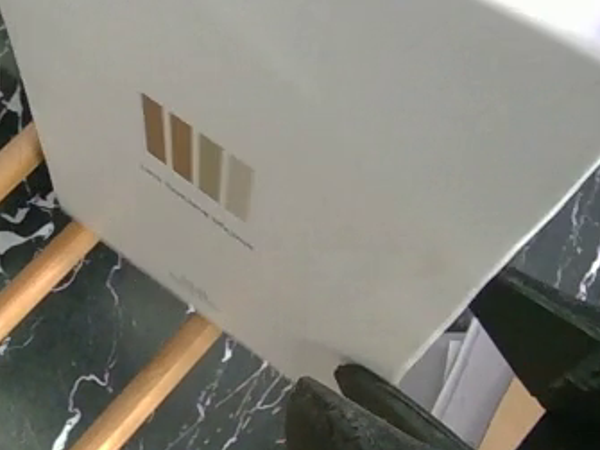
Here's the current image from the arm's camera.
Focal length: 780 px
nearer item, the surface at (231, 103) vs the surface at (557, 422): the surface at (231, 103)
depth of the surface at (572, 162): 14cm
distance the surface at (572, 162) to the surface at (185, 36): 8cm
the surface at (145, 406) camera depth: 30cm
